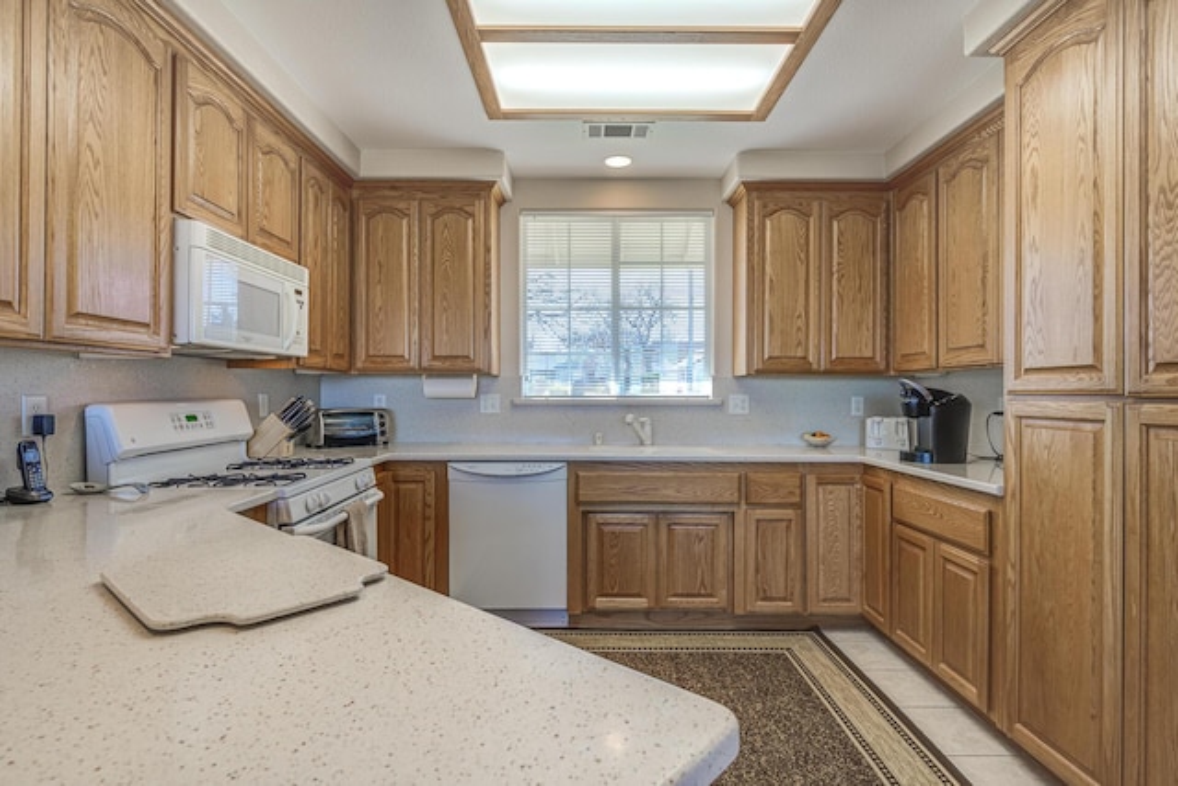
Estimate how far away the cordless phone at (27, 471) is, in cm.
158.6
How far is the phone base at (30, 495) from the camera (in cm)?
155.4
